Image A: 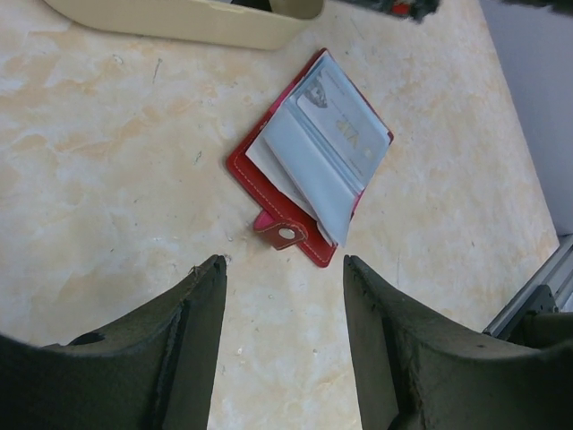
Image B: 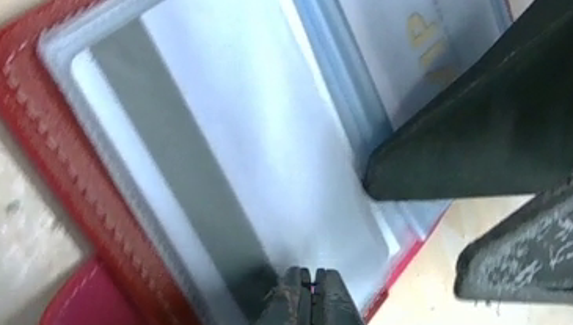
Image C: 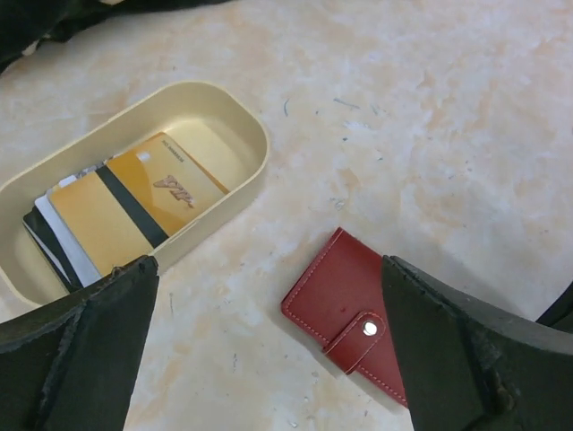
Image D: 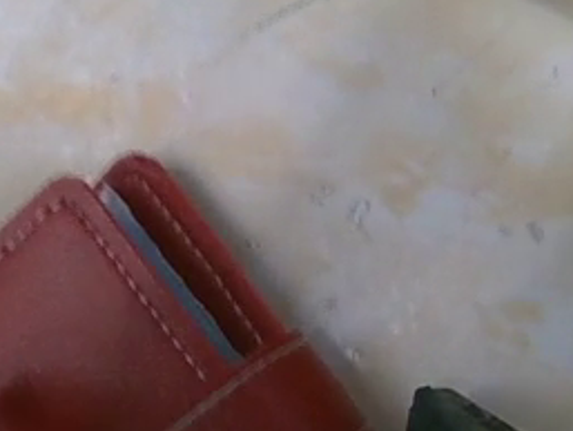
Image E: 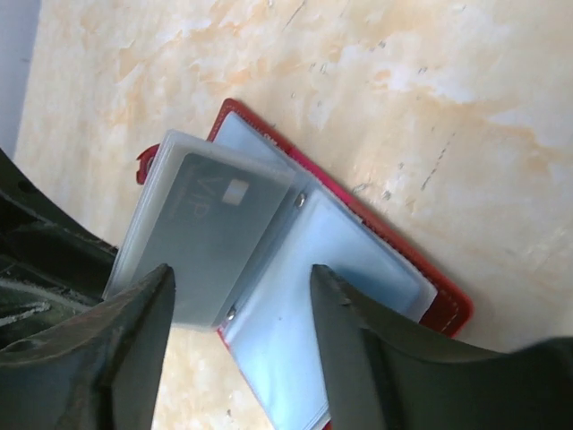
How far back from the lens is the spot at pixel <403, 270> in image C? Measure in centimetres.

12.8 cm

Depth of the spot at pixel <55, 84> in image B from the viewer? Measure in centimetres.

12.0 cm

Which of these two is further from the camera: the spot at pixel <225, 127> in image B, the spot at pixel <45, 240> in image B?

The spot at pixel <225, 127> in image B

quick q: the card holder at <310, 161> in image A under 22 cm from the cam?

No

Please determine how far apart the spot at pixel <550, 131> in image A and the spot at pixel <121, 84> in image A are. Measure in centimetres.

69.6 cm

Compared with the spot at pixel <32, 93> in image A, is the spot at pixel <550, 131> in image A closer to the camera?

No

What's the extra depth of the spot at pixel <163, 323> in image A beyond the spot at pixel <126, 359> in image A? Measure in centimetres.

2.5 cm

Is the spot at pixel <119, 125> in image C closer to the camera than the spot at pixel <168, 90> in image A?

No

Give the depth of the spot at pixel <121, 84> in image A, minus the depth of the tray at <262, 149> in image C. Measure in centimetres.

-6.8 cm

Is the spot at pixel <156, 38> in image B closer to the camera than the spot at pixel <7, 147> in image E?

Yes

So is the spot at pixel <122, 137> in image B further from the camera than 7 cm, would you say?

Yes

